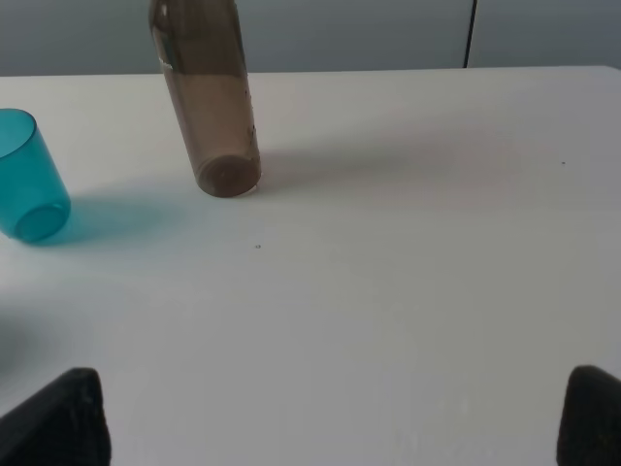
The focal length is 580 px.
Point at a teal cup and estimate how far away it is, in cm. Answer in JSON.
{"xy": [29, 175], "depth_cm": 43.2}
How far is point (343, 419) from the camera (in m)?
0.360
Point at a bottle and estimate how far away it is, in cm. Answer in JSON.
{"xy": [206, 97], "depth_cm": 42.4}
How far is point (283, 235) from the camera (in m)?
0.469
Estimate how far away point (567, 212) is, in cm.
48.4
